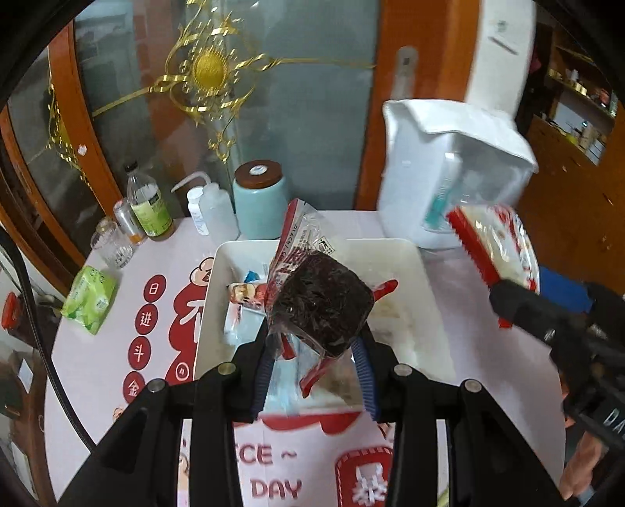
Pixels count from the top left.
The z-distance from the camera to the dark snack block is 100 millimetres.
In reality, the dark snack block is 38 millimetres wide.
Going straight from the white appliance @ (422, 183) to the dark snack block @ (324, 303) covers 288 millimetres.
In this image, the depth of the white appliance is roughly 305 millimetres.
